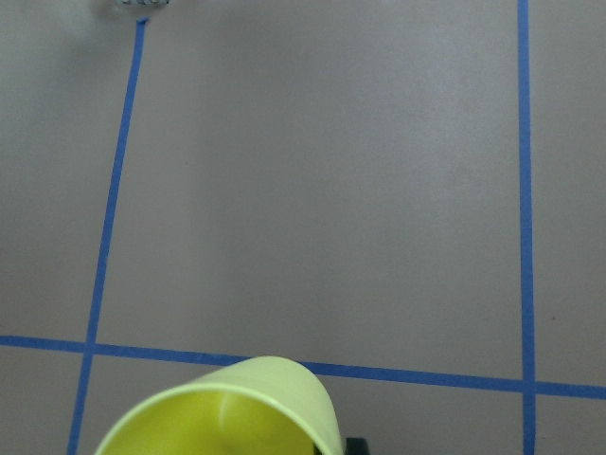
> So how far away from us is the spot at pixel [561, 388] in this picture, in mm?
357 mm
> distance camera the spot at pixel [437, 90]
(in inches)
16.8 in
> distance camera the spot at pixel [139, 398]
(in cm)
39.5 cm
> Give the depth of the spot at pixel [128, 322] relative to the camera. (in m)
0.413 m
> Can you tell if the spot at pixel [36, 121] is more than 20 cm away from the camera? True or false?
True
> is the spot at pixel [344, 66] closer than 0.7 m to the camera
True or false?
True
